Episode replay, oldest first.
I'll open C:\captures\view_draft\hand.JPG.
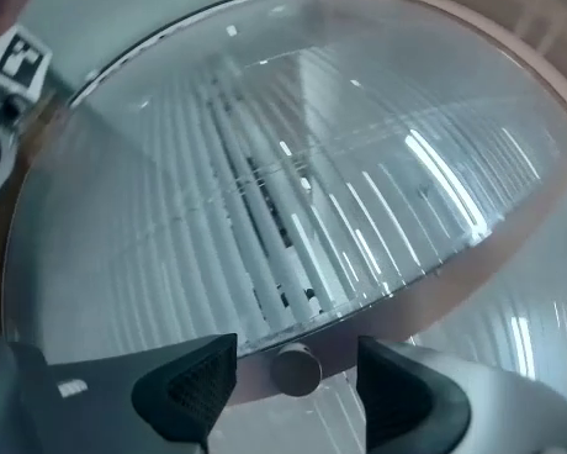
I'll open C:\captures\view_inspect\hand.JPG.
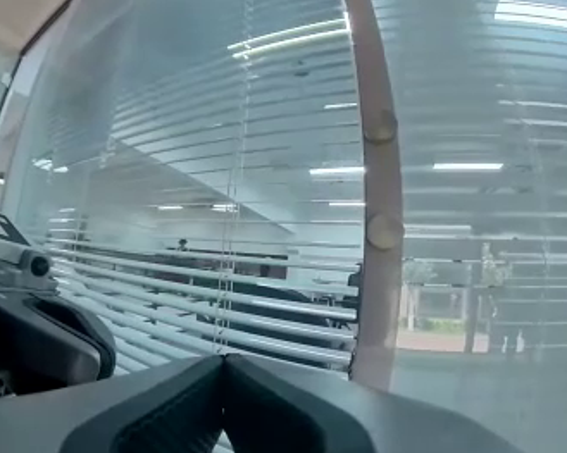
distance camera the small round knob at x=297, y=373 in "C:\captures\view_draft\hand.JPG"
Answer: around 9.0 cm
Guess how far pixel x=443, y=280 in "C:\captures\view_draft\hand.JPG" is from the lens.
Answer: around 10.3 cm
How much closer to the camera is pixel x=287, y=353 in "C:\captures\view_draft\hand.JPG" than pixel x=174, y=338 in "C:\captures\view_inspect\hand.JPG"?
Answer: 20.0 cm
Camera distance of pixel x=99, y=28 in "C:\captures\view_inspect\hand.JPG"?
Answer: around 55.0 cm
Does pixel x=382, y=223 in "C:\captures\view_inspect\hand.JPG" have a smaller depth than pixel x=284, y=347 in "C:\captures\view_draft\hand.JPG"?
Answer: no
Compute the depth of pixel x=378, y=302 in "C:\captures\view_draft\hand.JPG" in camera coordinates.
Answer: around 11.0 cm
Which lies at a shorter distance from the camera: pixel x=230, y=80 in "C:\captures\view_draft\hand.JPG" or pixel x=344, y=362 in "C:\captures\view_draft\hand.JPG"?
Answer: pixel x=344, y=362 in "C:\captures\view_draft\hand.JPG"
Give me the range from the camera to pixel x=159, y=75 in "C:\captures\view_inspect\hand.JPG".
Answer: around 40.0 cm
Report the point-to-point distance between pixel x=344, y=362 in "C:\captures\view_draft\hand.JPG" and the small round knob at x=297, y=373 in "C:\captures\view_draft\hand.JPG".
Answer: around 3.2 cm
